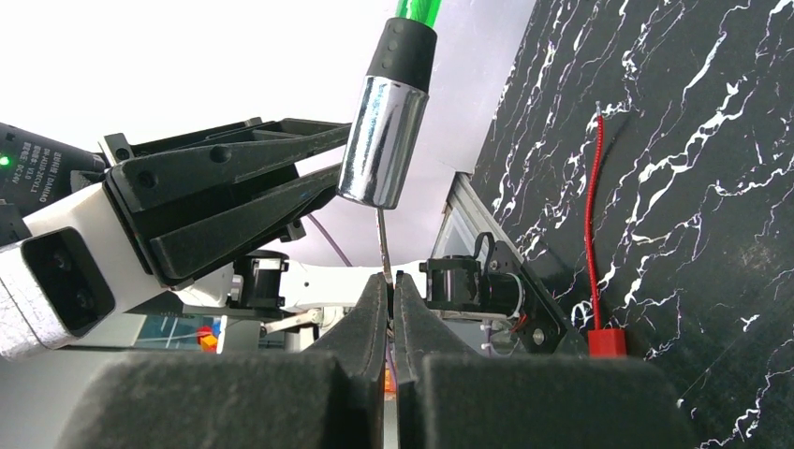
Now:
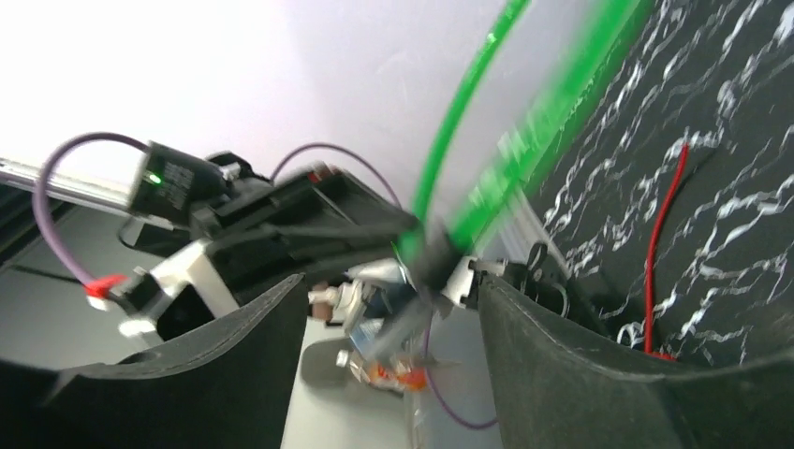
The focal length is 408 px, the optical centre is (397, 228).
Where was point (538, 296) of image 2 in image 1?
[491, 288]
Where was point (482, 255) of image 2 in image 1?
[442, 254]
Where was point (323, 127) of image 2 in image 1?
hidden
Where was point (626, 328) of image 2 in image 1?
[578, 307]
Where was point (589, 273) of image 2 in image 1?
[538, 257]
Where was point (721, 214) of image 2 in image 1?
[641, 180]
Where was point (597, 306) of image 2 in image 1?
[550, 289]
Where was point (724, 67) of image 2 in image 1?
[622, 36]
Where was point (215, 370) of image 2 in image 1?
on the gripper
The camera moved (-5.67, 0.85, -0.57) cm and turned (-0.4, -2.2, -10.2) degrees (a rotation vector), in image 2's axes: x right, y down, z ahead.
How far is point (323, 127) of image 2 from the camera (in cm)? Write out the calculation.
In image 1: hidden, so can't triangulate
Depth by eye ≈ 73.7 cm
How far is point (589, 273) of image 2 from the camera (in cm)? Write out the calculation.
In image 1: (538, 257)
Lens distortion: small
Without the rotation = (538, 257) rotated by (0.4, 2.2, 10.2) degrees = (548, 281)
Shift in x = 548 - 589 = -41 px
Pixels from centre = 548 - 397 = 151 px
Depth = (focal length · move right - pixels from centre · move ahead) / shift = (408 · (-5.67) - 151 · (-0.57)) / (-41) = (-2313.36 - (-86.07)) / (-41) = -2227.29 / (-41) = 54.3 cm
